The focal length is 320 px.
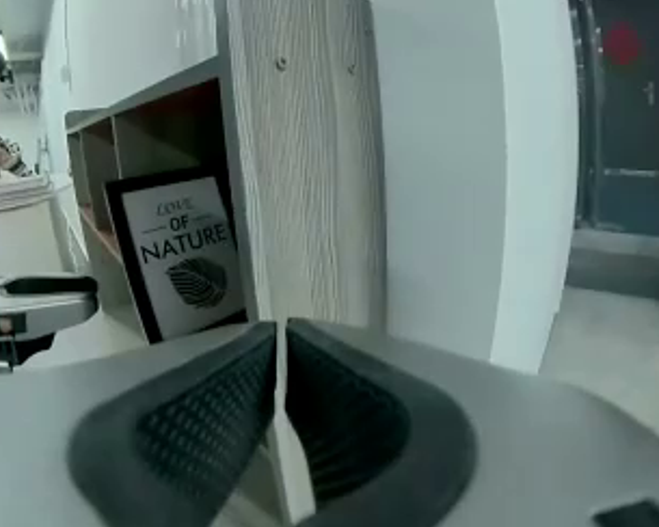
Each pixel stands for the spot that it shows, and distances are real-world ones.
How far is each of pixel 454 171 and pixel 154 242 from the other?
33.2 cm

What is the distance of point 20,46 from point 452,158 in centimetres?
489.6

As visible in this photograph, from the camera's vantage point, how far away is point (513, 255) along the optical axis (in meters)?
0.237

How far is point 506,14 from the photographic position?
162 millimetres

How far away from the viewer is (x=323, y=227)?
20.4cm

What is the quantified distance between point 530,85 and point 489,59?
0.097 m

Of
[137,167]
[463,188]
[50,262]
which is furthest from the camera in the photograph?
[50,262]

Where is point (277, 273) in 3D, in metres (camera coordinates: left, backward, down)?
(0.029, -0.185, 0.006)

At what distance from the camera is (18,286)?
24.6cm

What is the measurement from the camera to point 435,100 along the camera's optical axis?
199 mm

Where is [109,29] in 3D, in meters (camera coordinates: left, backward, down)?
(0.596, -0.597, -0.600)

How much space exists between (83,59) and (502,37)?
146.3 cm

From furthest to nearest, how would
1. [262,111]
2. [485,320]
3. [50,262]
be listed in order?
[50,262]
[485,320]
[262,111]

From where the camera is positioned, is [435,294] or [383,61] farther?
[435,294]

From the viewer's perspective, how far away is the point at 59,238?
1.237 metres

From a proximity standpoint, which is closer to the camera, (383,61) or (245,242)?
(245,242)

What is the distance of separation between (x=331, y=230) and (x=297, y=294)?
0.046 meters

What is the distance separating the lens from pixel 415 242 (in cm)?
25.5

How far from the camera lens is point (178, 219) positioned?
0.377 m

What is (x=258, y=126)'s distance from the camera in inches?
5.85

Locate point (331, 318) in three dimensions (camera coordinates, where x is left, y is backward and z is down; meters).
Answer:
(-0.002, -0.234, 0.038)

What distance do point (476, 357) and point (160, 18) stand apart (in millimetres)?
634
